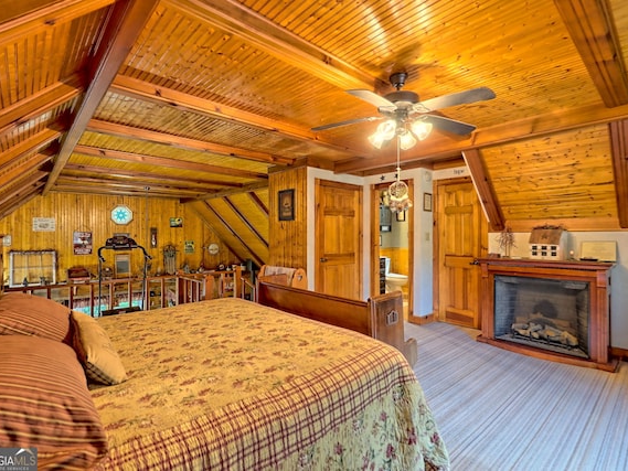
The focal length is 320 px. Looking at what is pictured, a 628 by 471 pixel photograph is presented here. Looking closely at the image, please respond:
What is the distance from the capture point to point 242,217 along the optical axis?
7928 mm

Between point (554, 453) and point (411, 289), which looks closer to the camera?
point (554, 453)

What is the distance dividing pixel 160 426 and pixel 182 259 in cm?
879

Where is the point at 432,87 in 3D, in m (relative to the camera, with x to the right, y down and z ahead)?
(0.97, -1.21, 2.56)

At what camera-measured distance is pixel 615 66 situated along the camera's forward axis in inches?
83.3

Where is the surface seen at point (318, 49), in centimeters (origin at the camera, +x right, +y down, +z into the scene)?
(3, -121, 205)

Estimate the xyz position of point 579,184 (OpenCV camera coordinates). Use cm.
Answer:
(312, -59, 363)

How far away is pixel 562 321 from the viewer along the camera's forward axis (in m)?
3.93

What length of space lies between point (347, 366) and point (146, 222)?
8.59 m

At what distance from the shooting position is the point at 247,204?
286 inches

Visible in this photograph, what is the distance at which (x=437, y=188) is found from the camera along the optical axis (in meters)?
5.24

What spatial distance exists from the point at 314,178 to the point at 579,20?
360cm

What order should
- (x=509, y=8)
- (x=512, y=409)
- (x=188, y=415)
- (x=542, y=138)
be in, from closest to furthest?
1. (x=188, y=415)
2. (x=509, y=8)
3. (x=512, y=409)
4. (x=542, y=138)

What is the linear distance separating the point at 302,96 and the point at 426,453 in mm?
2739

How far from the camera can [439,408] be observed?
2.61 metres

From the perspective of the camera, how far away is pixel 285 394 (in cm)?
132

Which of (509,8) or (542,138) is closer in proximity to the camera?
(509,8)

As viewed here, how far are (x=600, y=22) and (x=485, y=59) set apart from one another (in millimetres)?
614

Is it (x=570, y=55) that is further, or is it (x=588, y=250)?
(x=588, y=250)

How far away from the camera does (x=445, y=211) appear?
17.1 feet

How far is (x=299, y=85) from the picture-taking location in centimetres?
259

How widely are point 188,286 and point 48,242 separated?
4.17 metres

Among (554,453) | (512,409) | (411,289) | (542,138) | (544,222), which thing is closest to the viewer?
(554,453)
